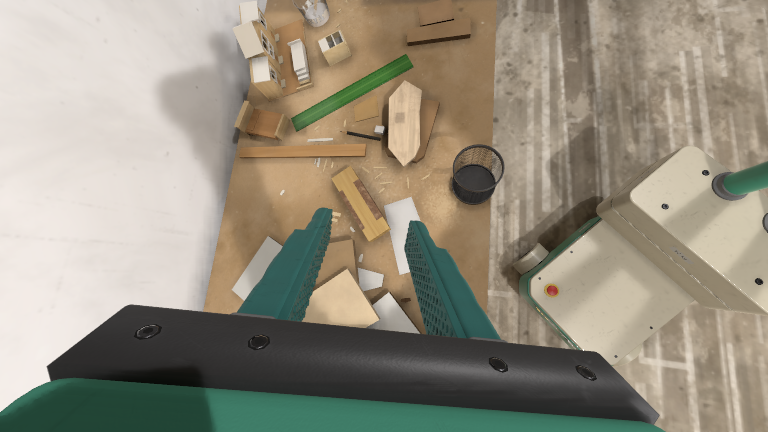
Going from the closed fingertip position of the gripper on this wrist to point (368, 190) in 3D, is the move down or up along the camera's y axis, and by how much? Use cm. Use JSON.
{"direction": "up", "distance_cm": 6.5}

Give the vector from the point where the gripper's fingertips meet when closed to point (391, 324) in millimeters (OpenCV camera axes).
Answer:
(24, 192, 321)

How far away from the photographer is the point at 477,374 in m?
0.067

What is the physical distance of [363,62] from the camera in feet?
2.219

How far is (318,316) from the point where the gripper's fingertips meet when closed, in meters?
0.400

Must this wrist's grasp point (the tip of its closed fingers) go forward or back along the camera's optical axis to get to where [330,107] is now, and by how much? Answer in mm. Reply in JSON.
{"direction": "forward", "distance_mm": 460}

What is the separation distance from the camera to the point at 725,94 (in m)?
1.193

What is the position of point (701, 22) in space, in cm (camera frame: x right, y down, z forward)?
(141.8, -86.4, 127.0)

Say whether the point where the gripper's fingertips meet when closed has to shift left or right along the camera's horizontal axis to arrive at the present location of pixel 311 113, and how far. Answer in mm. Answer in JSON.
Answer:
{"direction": "left", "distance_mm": 162}

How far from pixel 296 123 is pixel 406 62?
29.2 centimetres

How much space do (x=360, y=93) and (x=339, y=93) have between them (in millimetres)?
52

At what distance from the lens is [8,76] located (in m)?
0.386

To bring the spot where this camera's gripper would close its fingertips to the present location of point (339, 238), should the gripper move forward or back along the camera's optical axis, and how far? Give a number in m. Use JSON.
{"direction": "forward", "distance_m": 0.393}

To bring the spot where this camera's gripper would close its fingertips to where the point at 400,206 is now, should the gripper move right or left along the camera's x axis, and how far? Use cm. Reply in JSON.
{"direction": "right", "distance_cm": 4.4}

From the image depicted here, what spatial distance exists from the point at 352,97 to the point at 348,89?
2.5 centimetres

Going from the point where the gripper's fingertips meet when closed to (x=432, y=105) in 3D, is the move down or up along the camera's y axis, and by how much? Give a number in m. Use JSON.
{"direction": "up", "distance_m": 0.244}

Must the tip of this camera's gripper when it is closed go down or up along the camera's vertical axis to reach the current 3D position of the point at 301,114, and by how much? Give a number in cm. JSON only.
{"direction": "up", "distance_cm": 25.3}

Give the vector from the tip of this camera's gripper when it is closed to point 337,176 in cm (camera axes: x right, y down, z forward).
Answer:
(-8.9, -9.5, 40.3)

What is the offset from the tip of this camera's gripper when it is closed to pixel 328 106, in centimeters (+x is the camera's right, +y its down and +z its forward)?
(-12.0, -26.8, 46.1)

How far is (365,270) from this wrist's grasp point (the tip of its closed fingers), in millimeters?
376
